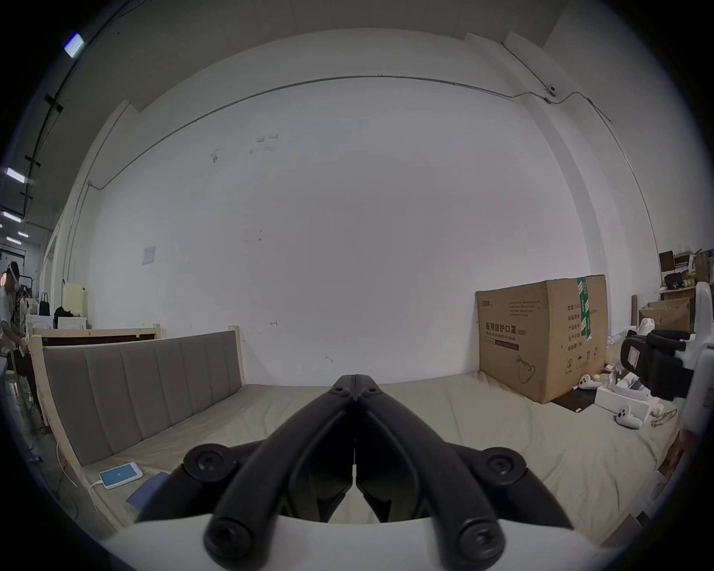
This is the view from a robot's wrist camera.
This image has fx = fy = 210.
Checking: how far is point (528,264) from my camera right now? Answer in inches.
47 in
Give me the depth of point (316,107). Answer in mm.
1397 mm
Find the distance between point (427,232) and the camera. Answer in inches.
49 in
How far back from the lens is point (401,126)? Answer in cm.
133 cm
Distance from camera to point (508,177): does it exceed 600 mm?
Yes
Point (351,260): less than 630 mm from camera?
No
